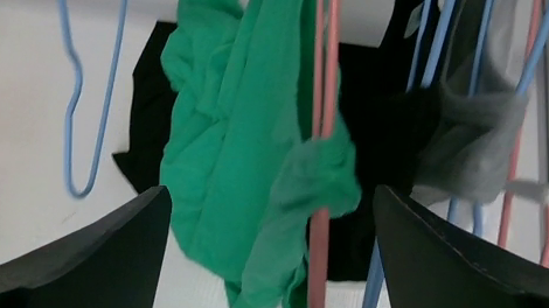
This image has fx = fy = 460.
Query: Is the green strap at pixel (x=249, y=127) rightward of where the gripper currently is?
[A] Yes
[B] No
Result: B
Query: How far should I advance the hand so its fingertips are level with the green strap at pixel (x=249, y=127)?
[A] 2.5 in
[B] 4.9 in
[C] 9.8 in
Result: C
